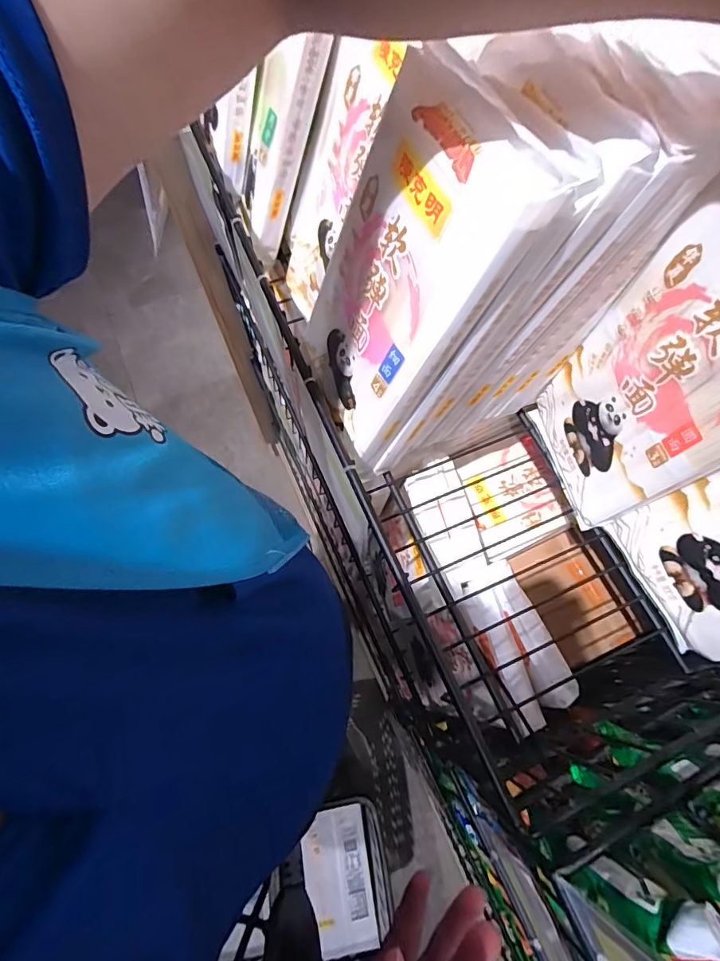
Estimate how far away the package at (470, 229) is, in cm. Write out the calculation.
Opposite edges: (584, 145), (357, 448)
True size ≈ 26.1 cm
Apparent size = √((584 − 357)² + (448 − 145)²) = 379 px
Focal length ≈ 450 px
Distance = focal length × true size / apparent size = 450 × 26.1 / 379 = 31.0 cm
